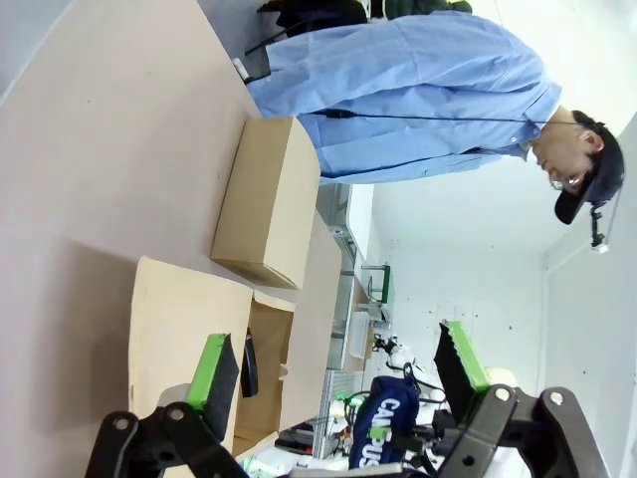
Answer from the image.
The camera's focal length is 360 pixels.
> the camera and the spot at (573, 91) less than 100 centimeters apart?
Nope
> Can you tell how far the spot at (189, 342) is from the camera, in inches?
12.9 inches.
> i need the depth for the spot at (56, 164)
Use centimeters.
Looks like 25.0 centimeters.
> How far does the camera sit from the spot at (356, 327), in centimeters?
Approximately 233.1 centimeters.
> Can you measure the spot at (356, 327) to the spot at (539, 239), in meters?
They're about 2.104 meters apart.
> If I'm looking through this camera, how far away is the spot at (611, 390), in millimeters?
Roughly 1596 millimeters from the viewpoint.
